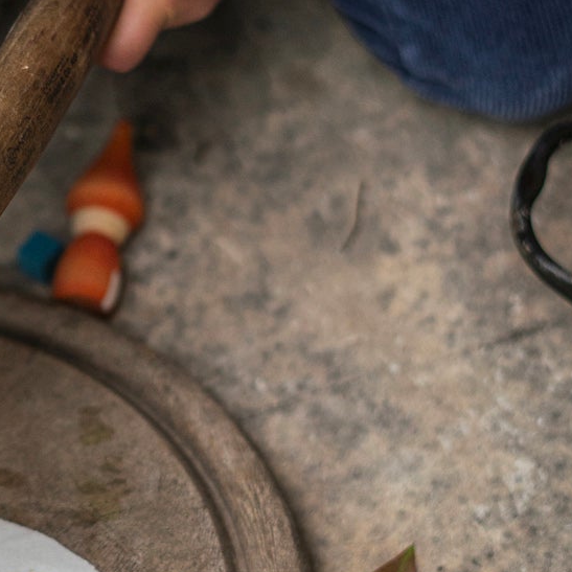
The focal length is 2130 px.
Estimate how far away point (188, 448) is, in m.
0.643
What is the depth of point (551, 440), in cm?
65.5
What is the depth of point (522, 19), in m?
0.676
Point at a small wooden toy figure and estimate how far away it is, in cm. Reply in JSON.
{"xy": [101, 226], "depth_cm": 69.3}
